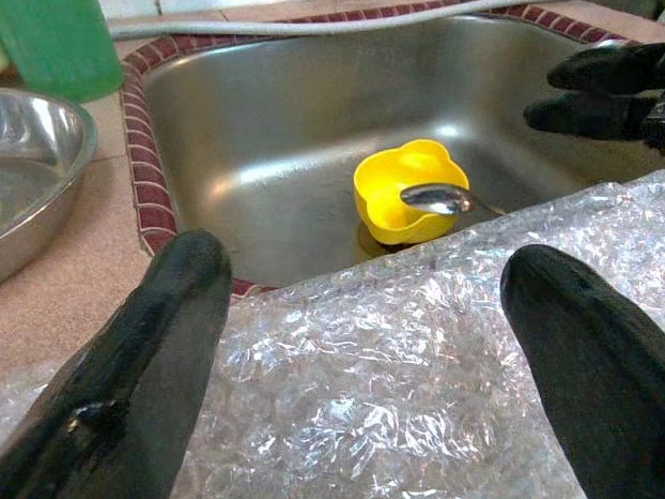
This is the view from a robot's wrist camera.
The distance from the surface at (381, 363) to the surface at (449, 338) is 0.8 in.
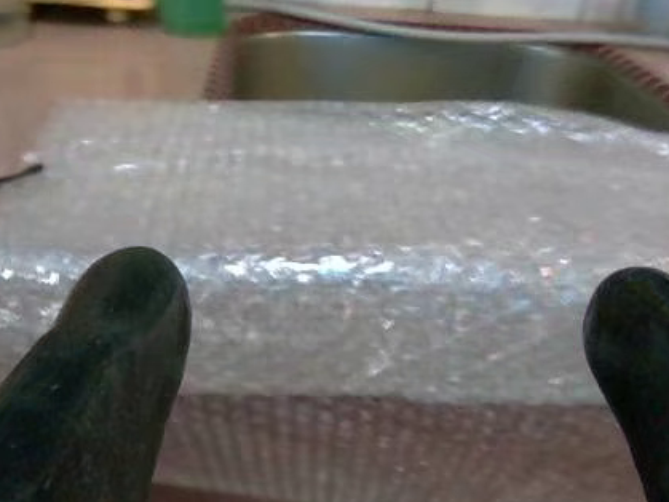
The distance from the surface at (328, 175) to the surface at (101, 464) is 10.4 in.
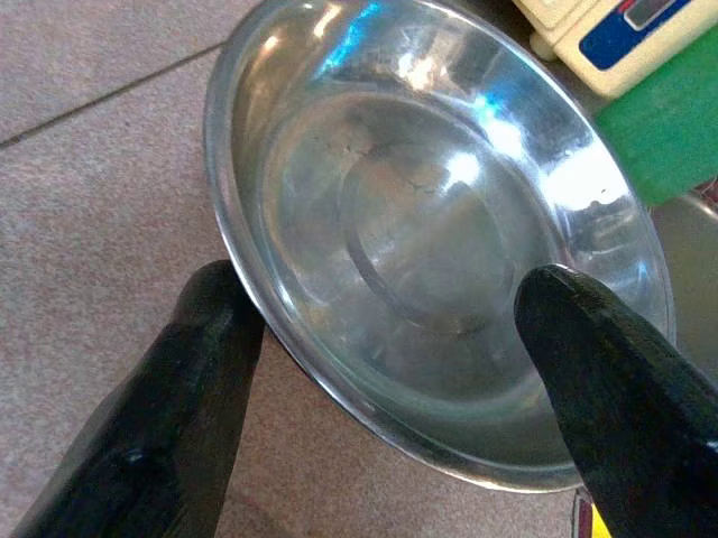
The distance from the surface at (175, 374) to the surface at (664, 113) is 9.7 in.
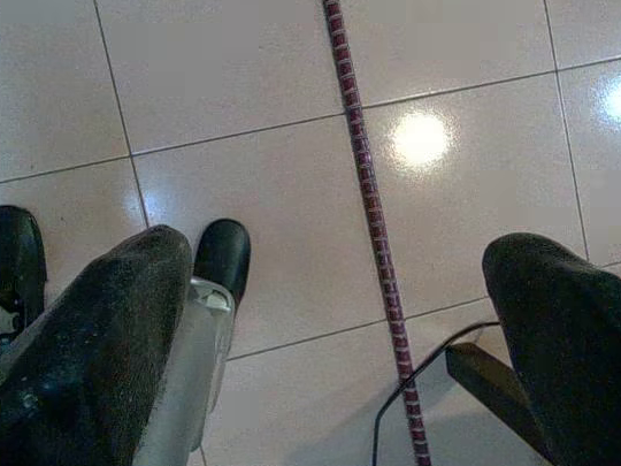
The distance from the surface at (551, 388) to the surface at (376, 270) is 23.5 in.
